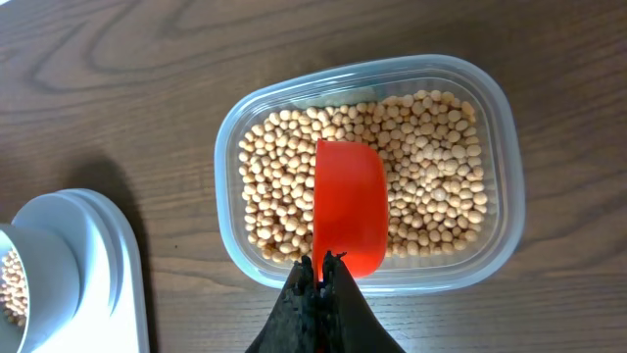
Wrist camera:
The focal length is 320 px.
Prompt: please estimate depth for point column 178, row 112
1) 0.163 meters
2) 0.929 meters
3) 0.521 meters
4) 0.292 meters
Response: 4)

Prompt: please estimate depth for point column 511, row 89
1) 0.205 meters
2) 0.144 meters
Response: 1)

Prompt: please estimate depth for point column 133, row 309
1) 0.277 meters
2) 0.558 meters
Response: 1)

